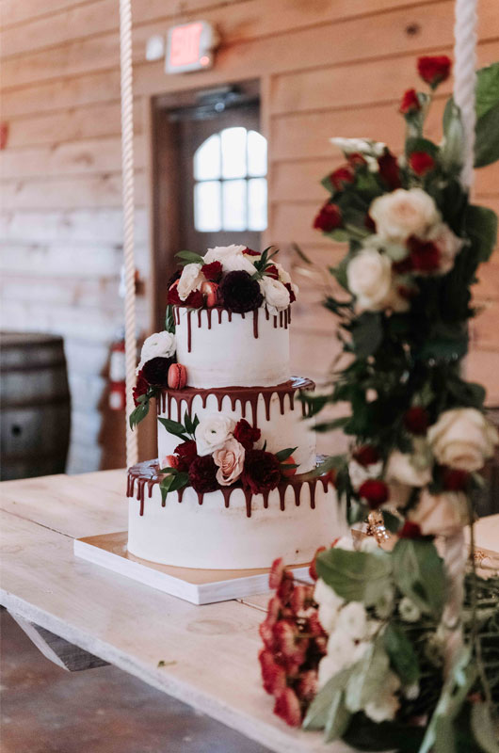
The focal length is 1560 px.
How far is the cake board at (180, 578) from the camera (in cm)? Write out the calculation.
Opposite edges: (74, 543), (268, 590)
Actual size ≈ 25.7 cm
Size in pixels = √((268 − 74)² + (590 − 543)²) = 200 px
Depth = focal length × actual size ÷ size in pixels = 1560 × 25.7 ÷ 200 = 200.5 cm
